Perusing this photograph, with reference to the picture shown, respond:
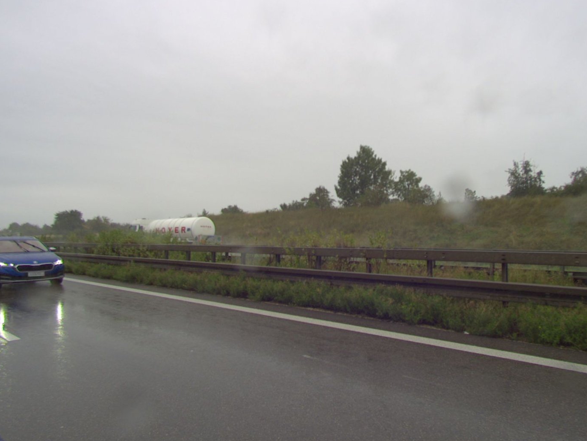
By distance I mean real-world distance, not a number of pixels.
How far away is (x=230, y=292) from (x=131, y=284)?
506 cm

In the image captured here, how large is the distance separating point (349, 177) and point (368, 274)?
54829mm

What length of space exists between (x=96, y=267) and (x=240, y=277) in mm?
9085

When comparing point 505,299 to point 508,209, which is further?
point 508,209

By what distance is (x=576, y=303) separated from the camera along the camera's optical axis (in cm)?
549

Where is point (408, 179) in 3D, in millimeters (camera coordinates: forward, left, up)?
(66661, -18256, 6292)

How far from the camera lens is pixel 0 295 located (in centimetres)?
1268

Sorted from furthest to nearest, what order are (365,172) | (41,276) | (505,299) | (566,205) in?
1. (365,172)
2. (566,205)
3. (41,276)
4. (505,299)

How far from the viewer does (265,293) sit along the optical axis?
947 cm

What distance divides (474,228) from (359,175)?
31233mm

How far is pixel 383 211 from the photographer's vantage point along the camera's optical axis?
44.7m

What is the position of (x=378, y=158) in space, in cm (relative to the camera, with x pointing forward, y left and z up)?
(6379, -1287, 905)

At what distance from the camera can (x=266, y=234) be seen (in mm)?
50249

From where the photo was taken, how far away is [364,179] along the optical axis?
203ft

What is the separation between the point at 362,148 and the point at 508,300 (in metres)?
62.0

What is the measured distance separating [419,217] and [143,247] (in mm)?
30140

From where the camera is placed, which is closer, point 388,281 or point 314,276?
point 388,281

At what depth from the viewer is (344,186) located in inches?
2541

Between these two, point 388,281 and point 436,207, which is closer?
point 388,281

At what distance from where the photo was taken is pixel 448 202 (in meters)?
41.5

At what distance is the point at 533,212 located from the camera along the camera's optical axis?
32.5m

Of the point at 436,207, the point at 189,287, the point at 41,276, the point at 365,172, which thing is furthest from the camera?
the point at 365,172

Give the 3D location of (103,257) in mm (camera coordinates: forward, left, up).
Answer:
(16439, 6998, -1351)
